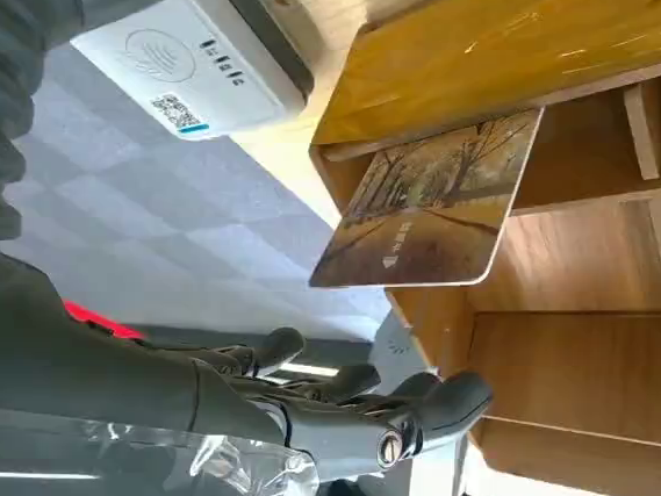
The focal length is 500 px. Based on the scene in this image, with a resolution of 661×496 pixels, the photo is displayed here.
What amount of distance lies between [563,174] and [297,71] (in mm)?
128

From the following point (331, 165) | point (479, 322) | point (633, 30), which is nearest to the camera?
point (633, 30)

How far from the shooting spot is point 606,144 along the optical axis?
137mm

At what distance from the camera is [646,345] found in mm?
190

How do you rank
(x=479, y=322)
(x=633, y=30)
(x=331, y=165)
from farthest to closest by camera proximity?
1. (x=479, y=322)
2. (x=331, y=165)
3. (x=633, y=30)

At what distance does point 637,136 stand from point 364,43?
0.11m

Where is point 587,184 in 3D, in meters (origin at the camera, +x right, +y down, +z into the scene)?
(0.070, -0.017, 0.133)

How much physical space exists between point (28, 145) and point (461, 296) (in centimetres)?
254.2

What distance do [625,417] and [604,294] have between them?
4.9cm

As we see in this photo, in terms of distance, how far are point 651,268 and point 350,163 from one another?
0.12 meters

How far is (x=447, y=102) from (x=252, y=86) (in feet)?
0.33

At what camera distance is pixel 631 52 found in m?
0.11

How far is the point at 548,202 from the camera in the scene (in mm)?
137

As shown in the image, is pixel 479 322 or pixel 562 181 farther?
pixel 479 322

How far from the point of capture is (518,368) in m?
0.22

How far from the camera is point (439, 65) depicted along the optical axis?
0.506 feet

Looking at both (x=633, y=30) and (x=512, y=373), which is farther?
(x=512, y=373)

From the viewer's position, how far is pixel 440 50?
15.6 centimetres

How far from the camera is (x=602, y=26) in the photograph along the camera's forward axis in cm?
11.8

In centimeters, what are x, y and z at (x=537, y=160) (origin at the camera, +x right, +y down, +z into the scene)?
(6.3, -2.7, 15.0)

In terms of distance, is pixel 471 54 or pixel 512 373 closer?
pixel 471 54

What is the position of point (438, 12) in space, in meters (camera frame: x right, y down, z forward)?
(0.036, -0.077, 0.164)

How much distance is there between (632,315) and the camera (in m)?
0.20
